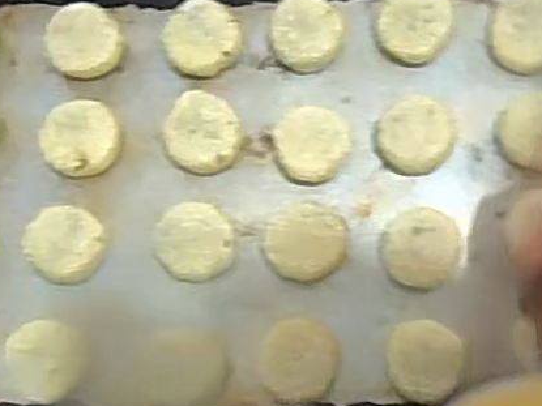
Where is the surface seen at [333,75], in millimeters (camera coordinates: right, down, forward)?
(51, -101, 642)

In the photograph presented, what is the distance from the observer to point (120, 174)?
2.110 ft

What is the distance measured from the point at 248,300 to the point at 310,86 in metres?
0.18

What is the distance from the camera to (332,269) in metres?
0.59

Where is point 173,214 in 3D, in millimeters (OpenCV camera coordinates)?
(-73, 10, 604)

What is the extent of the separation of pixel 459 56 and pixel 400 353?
24.8cm

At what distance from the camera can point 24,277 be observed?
0.62m

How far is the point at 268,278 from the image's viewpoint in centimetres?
60.5

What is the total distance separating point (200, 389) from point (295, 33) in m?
0.28

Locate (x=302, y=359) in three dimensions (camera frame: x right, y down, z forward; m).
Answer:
(0.023, 0.113, 0.561)

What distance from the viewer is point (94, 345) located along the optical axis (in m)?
0.59

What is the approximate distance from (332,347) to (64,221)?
0.727 ft

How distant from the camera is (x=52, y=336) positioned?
0.58 metres

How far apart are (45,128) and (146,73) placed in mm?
93

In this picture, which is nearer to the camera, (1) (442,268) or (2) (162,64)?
(1) (442,268)

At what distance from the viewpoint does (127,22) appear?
2.195 ft

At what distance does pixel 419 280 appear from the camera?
0.58 metres

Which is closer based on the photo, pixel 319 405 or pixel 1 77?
pixel 319 405

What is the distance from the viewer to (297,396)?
556mm

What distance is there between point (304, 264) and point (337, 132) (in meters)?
0.10
